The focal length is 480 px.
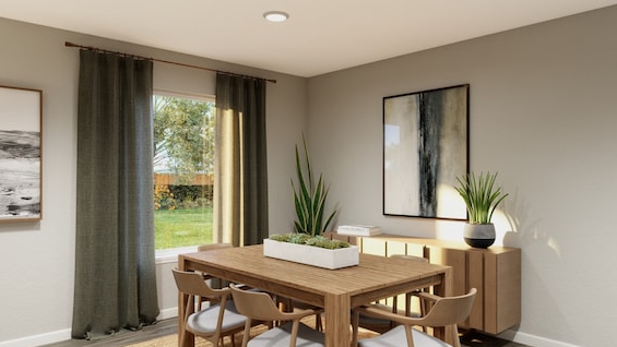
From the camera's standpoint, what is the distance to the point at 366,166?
504 cm

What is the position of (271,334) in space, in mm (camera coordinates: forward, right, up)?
(2656, -206, -895)

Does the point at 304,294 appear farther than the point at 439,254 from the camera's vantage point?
No

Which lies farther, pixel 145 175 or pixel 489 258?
pixel 145 175

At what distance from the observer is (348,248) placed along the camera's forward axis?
2841mm

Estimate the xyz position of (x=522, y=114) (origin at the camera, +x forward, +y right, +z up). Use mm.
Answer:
(3765, 1699, 472)

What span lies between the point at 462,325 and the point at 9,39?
4120 mm

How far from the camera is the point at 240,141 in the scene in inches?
196

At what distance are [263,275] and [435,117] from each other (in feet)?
8.08

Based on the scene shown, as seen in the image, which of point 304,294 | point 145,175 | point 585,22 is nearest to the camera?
point 304,294

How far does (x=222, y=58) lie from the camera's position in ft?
15.8

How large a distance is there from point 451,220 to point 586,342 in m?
1.36

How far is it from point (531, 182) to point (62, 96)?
12.5 ft

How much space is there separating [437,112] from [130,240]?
2940mm

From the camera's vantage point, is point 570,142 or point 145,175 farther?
point 145,175

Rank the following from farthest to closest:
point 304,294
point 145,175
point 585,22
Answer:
point 145,175, point 585,22, point 304,294

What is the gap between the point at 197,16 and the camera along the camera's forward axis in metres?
3.61

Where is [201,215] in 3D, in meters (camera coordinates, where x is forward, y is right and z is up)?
(4.96, -1.10, -0.43)

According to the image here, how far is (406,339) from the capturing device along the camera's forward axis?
2.36 meters

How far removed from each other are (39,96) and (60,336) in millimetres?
1921

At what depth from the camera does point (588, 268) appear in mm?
3380

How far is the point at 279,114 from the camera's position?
5.45 meters

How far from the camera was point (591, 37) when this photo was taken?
133 inches
